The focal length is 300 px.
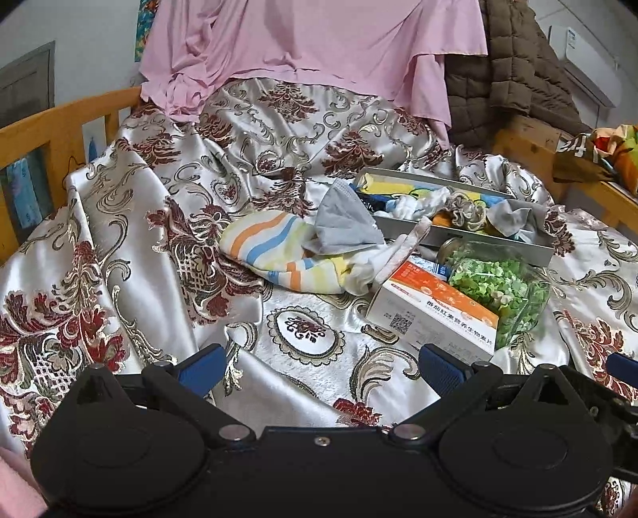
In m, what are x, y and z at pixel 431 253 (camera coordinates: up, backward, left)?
(0.032, -0.421, -0.160)

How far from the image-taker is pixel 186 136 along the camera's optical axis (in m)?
0.512

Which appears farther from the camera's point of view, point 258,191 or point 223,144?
point 223,144

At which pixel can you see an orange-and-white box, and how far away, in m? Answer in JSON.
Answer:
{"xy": [431, 315], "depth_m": 0.257}

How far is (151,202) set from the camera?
0.879 ft

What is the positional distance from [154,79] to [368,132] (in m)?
0.789

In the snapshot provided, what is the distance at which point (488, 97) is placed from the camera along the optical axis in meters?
0.730

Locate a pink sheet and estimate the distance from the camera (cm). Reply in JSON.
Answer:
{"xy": [311, 48], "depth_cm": 84.6}

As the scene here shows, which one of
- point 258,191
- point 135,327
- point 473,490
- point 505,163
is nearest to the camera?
point 473,490

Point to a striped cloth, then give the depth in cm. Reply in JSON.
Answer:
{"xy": [271, 249], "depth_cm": 31.3}

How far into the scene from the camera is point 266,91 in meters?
0.705

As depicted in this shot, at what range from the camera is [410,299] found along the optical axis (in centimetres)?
26.7

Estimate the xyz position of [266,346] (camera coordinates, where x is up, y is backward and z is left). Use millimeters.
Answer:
(-57, -230, 45)

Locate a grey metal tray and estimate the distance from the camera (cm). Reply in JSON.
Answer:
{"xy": [491, 241], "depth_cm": 38.5}

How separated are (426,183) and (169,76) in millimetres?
941

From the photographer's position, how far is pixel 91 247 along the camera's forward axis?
20.6cm

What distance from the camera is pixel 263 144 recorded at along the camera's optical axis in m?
0.571

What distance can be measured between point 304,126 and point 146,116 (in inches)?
16.13

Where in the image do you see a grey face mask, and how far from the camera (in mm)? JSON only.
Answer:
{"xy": [343, 225], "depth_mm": 322}

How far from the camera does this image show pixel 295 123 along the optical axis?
26.80 inches

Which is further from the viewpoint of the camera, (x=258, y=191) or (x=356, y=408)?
(x=258, y=191)

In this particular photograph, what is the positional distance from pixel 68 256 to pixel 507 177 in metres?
0.839
